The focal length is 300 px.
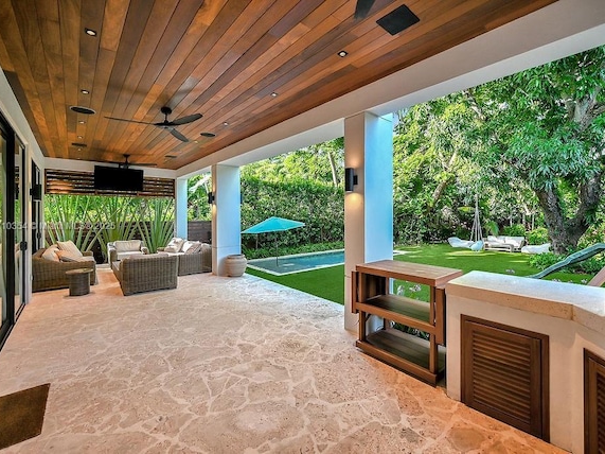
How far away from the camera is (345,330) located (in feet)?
13.0

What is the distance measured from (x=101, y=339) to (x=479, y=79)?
5.14 m

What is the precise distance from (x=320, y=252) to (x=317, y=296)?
20.0 ft

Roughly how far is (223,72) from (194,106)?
133 cm

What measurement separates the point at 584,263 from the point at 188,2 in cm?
684

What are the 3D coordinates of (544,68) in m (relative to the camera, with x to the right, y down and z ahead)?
(3.35, -2.19, 3.99)

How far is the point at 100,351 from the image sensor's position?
3.52m

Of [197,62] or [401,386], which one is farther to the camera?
[197,62]

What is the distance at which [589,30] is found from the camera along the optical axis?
2.01m

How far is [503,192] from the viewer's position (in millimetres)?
5667

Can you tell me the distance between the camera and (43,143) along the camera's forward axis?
7.31 meters

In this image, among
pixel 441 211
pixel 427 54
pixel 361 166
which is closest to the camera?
pixel 427 54

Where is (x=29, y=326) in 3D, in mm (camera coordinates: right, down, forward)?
(-3792, 1378, 4366)

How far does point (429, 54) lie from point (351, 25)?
935 millimetres

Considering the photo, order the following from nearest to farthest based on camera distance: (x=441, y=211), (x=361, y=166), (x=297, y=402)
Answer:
1. (x=297, y=402)
2. (x=361, y=166)
3. (x=441, y=211)

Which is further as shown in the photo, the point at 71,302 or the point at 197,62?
the point at 71,302

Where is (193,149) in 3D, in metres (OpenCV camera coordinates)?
(-2.68, -1.92, 7.54)

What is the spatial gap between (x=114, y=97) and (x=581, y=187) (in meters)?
7.20

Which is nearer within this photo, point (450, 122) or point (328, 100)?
point (328, 100)

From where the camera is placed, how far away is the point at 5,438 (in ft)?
7.03

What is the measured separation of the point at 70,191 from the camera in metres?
9.23

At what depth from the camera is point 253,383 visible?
2.77 metres

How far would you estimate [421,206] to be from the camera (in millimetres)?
10766
